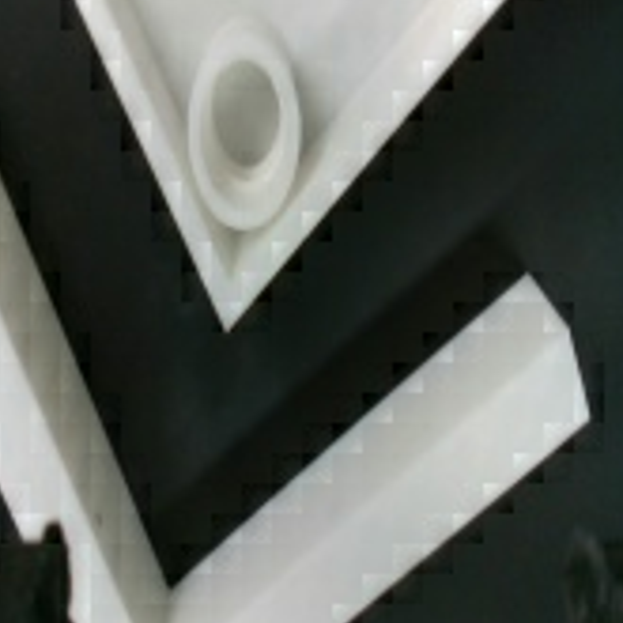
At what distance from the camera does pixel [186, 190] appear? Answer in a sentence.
The camera is 16.9cm from pixel [186, 190].
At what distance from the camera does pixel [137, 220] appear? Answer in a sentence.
The camera is 19.9cm from pixel [137, 220].
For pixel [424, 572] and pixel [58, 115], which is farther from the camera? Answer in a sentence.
The more distant is pixel [424, 572].
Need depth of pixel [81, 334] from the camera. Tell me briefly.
Looks like 20.6cm.
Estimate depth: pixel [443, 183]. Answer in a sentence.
That's 20.6cm.
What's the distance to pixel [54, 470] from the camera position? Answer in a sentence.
It's roughly 18.8cm from the lens.
